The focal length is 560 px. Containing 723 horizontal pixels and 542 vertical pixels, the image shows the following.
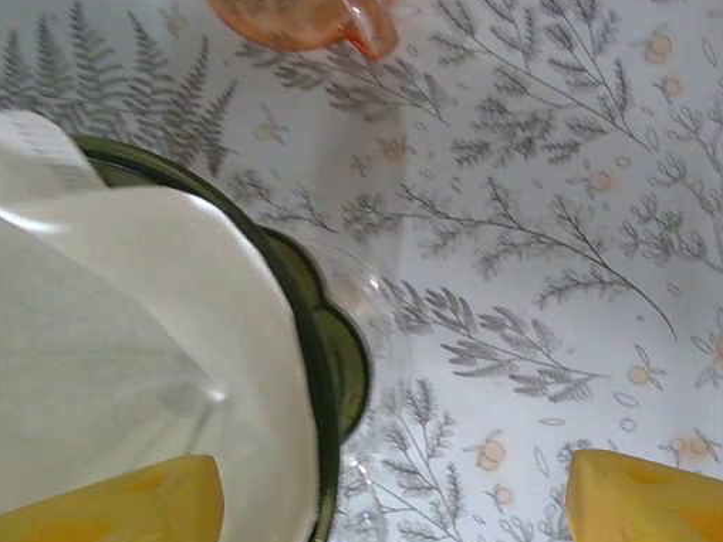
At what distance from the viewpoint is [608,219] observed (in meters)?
0.247

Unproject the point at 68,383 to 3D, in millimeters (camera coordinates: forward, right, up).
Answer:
(135, -70, -27)

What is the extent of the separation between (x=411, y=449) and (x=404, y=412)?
1.7 cm

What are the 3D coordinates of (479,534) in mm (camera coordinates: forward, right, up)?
(249, 54, -120)

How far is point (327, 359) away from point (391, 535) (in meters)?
0.203

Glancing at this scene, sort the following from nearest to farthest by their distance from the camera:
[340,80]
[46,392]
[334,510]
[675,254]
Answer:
[334,510] → [46,392] → [675,254] → [340,80]

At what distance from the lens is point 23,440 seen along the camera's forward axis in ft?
0.425

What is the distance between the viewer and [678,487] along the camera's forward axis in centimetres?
7.3

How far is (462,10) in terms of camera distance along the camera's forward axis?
0.261 m

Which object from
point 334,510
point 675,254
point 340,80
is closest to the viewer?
point 334,510

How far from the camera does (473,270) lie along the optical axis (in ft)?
0.836

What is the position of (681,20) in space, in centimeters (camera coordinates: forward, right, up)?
(24.6, 14.8, 11.6)

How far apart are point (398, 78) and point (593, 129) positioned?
94 mm

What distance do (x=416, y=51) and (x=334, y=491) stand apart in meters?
0.229

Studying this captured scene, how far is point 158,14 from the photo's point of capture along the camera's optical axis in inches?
11.13

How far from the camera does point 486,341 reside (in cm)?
25.3

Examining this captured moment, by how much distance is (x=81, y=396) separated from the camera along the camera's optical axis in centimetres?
13.8

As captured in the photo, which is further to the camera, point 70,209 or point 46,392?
point 46,392

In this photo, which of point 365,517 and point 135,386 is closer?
point 135,386

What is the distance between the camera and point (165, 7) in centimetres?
28.2

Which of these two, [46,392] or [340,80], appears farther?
[340,80]

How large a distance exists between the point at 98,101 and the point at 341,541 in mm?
247

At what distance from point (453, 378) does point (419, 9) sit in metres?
0.176
